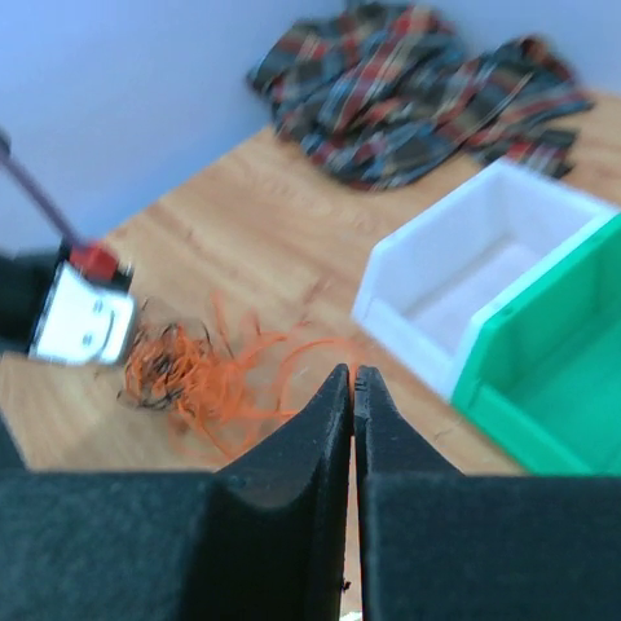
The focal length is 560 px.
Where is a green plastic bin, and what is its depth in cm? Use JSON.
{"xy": [608, 343], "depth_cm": 41.9}
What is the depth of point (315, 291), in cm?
53.7
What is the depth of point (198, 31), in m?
0.716
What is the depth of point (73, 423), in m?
0.497
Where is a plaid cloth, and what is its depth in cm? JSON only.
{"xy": [368, 80], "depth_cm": 68.1}
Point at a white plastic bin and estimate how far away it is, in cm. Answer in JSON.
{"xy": [467, 255], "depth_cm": 50.0}
